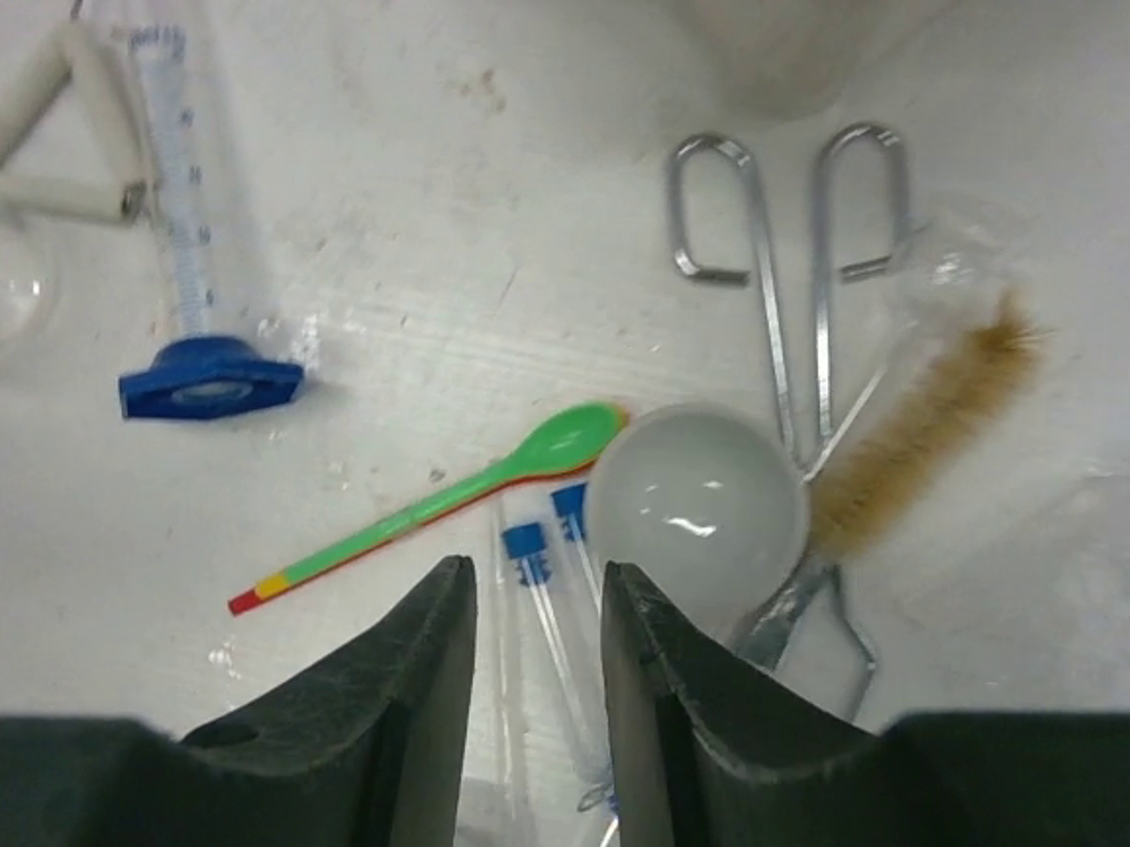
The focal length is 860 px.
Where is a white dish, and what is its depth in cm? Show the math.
Position in the image: (695, 485)
Opposite edges: (610, 447), (791, 568)
Size in pixels = sqrt((791 - 610)^2 + (568 - 447)^2) = 218 px
Physical size: about 6.5 cm
Depth = focal length * physical size / size in pixels = 860 * 6.5 / 218 = 25.6 cm
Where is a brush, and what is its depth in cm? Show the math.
Position in the image: (966, 387)
Opposite edges: (813, 542), (1033, 321)
Size in pixels = sqrt((1033 - 813)^2 + (542 - 321)^2) = 312 px
Physical size: about 9.9 cm
Depth = focal length * physical size / size in pixels = 860 * 9.9 / 312 = 27.3 cm
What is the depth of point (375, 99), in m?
0.283
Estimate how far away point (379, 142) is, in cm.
28.3
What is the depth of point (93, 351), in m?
0.289
